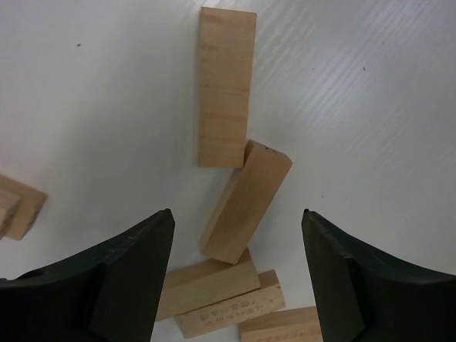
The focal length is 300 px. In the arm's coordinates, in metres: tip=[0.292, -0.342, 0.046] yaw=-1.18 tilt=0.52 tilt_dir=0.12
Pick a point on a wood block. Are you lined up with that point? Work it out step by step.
Wood block: pixel (227, 30)
Where the gripper would land: (231, 198)
Gap right in the picture ≈ 0.000 m
Gap up in the picture ≈ 0.084 m
Picture right, in the arm's axes = (cos(yaw), sin(yaw)) = (cos(-1.18), sin(-1.18)) = (0.381, -0.925)
Picture up, in the arm's axes = (-sin(yaw), cos(yaw)) = (0.925, 0.381)
Move = gap right · picture right + gap up · picture up = 0.000 · (0.381, -0.925) + 0.084 · (0.925, 0.381) = (0.078, 0.032) m
Target = tip + move = (0.292, -0.342) + (0.078, 0.032) = (0.370, -0.310) m
Distance to move = √(0.078² + 0.032²) = 0.084 m
Lined up (within 0.02 m)? 0.084 ≥ 0.02, so no
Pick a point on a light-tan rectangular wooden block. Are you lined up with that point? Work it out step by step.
Light-tan rectangular wooden block: pixel (285, 329)
Where the gripper would land: (231, 198)
Gap right in the picture ≈ 0.038 m
Gap up in the picture ≈ -0.114 m
Picture right, in the arm's axes = (cos(yaw), sin(yaw)) = (cos(-1.18), sin(-1.18)) = (0.381, -0.925)
Picture up, in the arm's axes = (-sin(yaw), cos(yaw)) = (0.925, 0.381)
Move = gap right · picture right + gap up · picture up = 0.038 · (0.381, -0.925) + (-0.114) · (0.925, 0.381) = (-0.091, -0.079) m
Target = tip + move = (0.292, -0.342) + (-0.091, -0.079) = (0.201, -0.421) m
Distance to move = √((-0.091)² + (-0.079)²) = 0.121 m
Lined up (within 0.02 m)? 0.121 ≥ 0.02, so no
